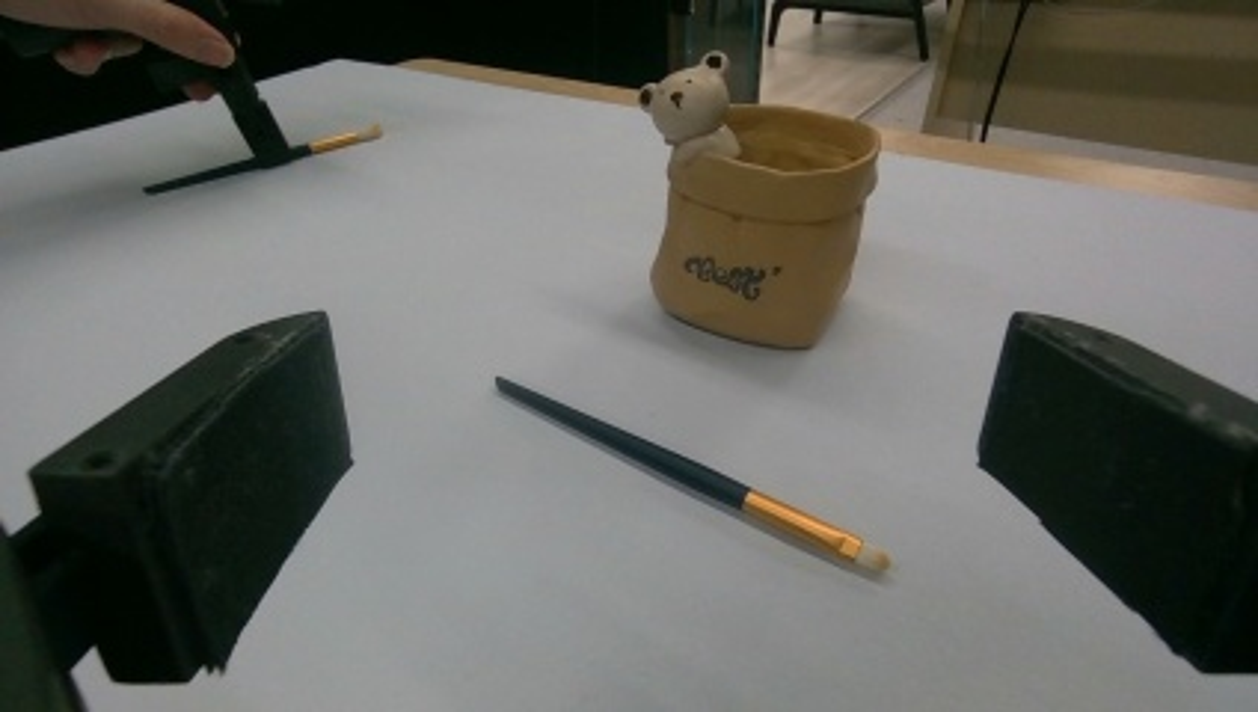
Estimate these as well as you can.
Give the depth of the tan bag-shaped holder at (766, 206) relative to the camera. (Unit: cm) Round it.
23 cm
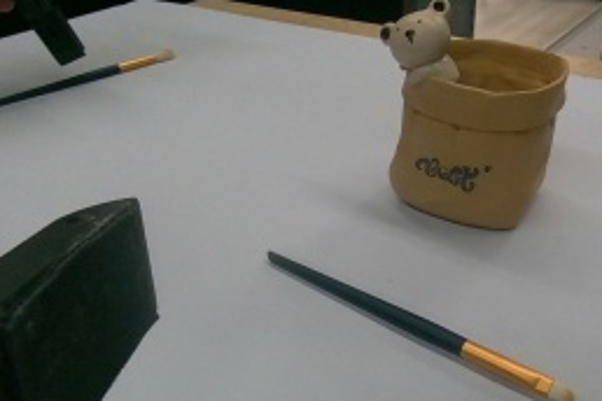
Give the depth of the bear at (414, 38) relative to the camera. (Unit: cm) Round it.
22 cm
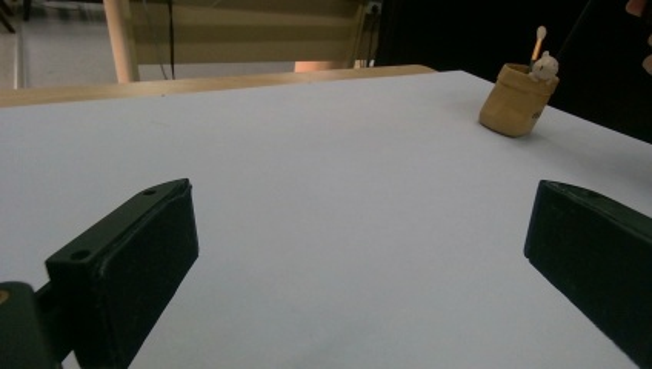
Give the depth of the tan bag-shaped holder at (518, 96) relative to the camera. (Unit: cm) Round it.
41 cm
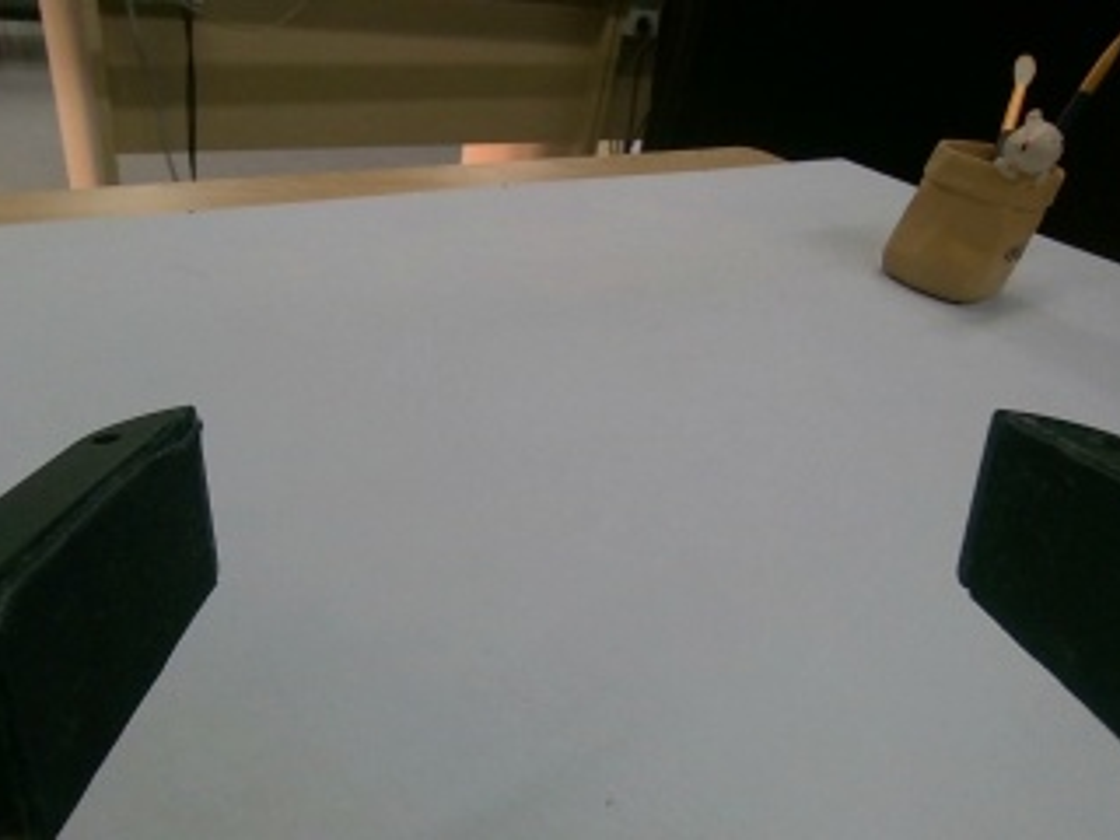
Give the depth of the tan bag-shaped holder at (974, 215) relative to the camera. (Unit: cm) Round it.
42 cm
